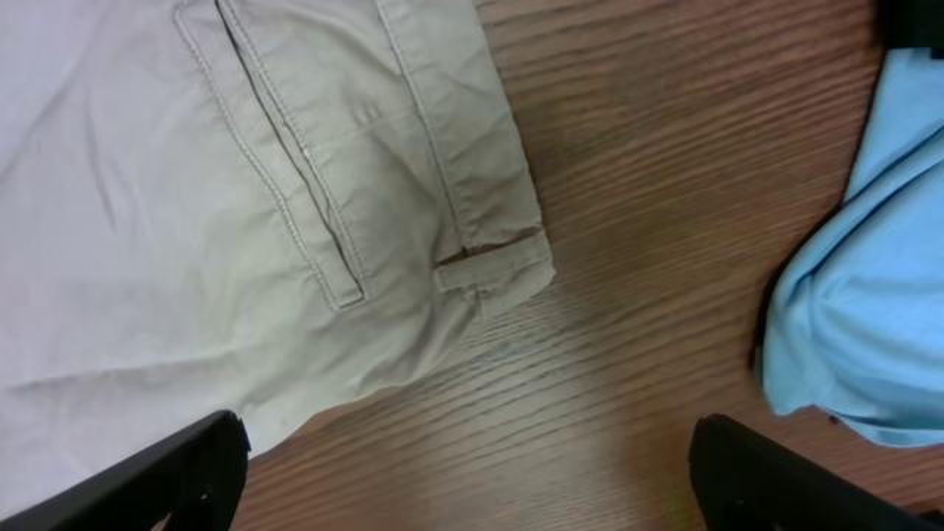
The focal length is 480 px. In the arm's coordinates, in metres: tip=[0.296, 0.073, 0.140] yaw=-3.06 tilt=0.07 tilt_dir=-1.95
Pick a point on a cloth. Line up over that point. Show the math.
Cloth: pixel (270, 214)
Going straight down, the gripper lands at: (459, 228)
Offset right in the picture: about -0.091 m
Offset up in the picture: about 0.005 m
Picture right, in the arm's axes = (cos(yaw), sin(yaw)) = (cos(-3.06), sin(-3.06)) = (-0.997, -0.082)
Picture up, in the arm's axes = (-sin(yaw), cos(yaw)) = (0.082, -0.997)
Move = offset right * picture right + offset up * picture up = -0.091 * (-0.997, -0.082) + 0.005 * (0.082, -0.997) = (0.091, 0.002) m
Goal = tip + move = (0.296, 0.073) + (0.091, 0.002) = (0.387, 0.075) m
Length of the move = sqrt(0.091^2 + 0.002^2) = 0.091 m
Lined up before moving (within 0.02 m)? 0.091 >= 0.02, so no
